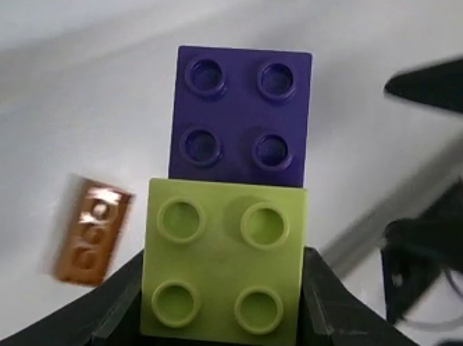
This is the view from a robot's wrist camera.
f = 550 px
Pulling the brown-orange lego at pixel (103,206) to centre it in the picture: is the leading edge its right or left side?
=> Right.
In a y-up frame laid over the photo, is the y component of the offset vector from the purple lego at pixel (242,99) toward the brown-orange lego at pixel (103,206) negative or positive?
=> Negative.
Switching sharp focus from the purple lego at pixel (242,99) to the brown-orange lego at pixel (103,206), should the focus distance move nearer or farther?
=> Farther.
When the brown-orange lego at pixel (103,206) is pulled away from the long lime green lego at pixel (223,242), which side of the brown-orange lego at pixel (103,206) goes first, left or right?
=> Left.
